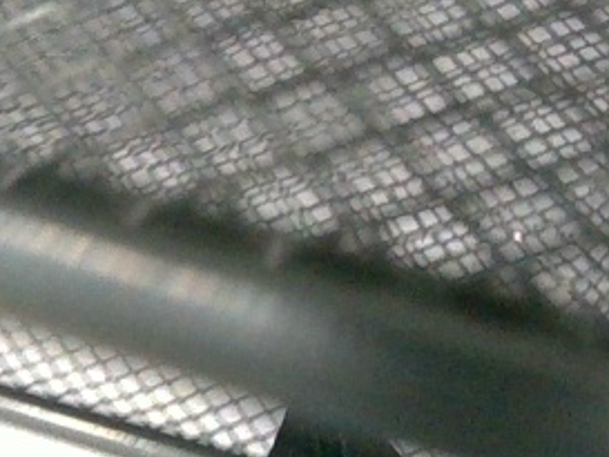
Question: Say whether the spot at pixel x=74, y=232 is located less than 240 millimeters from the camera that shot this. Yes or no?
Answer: Yes.

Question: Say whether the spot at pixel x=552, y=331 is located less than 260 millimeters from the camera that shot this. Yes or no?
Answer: Yes.

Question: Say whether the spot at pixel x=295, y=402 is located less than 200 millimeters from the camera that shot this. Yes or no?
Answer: Yes.

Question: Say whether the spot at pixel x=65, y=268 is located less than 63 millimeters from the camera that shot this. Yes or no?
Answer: No.

